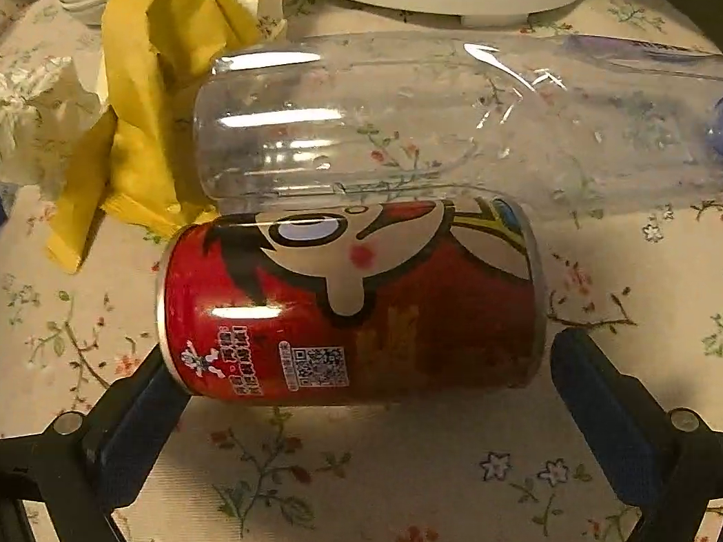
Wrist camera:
> Suppose a robot must pull the yellow wrapper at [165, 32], not push it, so it ends up further off-centre in the image. Which side of the yellow wrapper should the gripper hold, left or right?
left
> Where should a highlight box go to cover the yellow wrapper, right or left?
left
